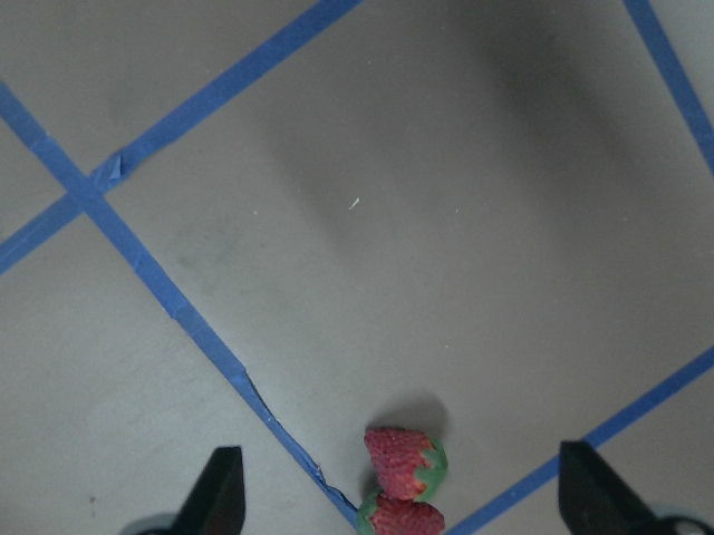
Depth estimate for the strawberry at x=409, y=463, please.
22.8 centimetres
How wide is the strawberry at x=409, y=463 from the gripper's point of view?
3.3 centimetres
